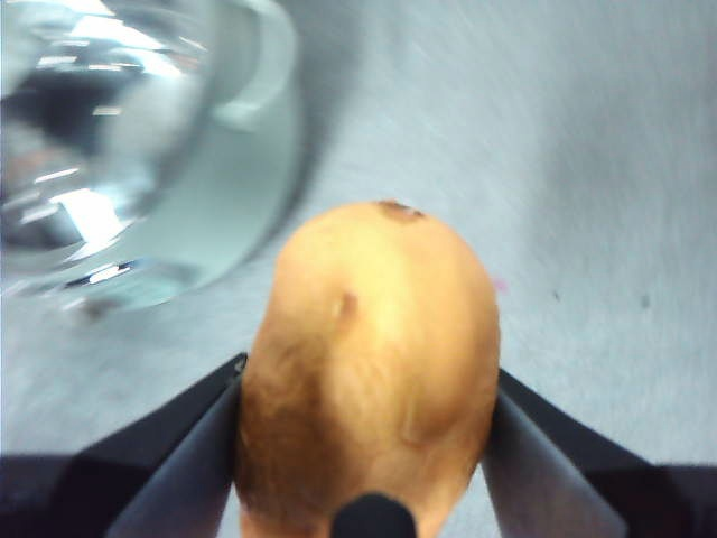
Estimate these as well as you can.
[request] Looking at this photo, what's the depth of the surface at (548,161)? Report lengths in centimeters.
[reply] 35
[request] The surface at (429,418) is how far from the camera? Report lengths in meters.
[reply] 0.09
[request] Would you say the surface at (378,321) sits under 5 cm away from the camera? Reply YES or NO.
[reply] NO.
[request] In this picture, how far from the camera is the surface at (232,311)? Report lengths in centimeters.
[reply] 40
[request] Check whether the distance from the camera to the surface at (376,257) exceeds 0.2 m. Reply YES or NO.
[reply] NO.
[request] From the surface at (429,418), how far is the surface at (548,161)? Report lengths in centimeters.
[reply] 30
